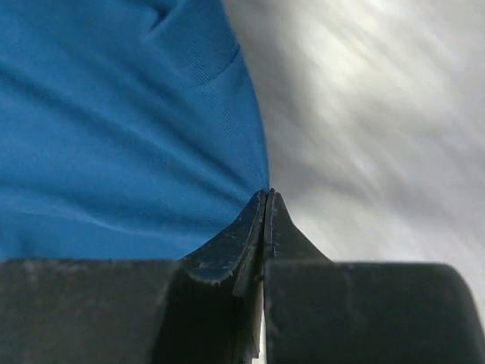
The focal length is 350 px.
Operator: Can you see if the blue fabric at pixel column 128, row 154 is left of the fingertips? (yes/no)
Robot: Yes.
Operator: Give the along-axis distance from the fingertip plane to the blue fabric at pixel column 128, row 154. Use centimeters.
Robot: 2.7 centimeters.
